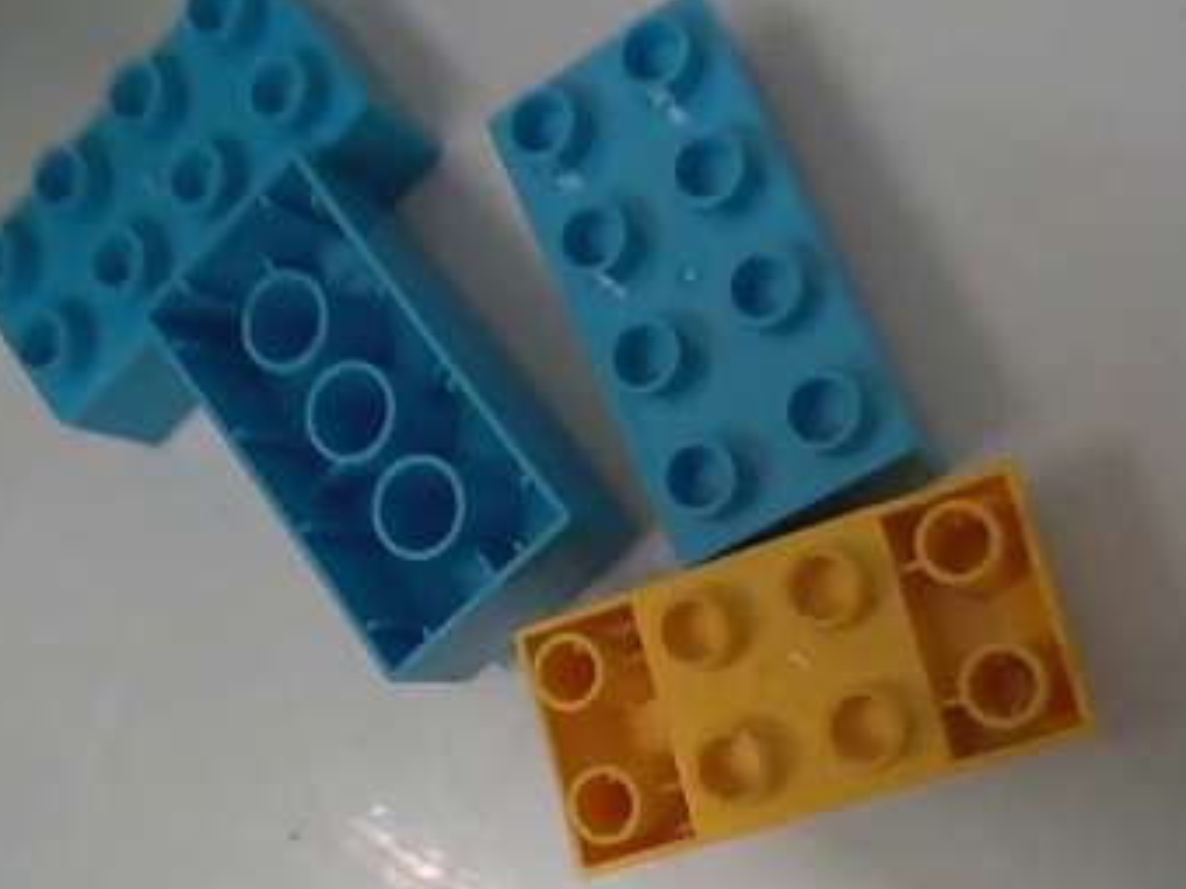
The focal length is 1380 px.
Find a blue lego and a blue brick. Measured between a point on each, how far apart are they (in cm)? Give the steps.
Blue lego: at (764, 407), depth: about 15.9 cm
Blue brick: at (250, 85), depth: about 17.8 cm
Gap across the image: about 8.1 cm
Depth gap = 17.8 - 15.9 = 1.9 cm
Distance = sqrt(gap across the image^2 + depth gap^2) = sqrt(8.1^2 + 1.9^2) = 8.3 cm
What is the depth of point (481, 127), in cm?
19.3
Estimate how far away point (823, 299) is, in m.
0.16
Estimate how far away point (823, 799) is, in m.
0.15
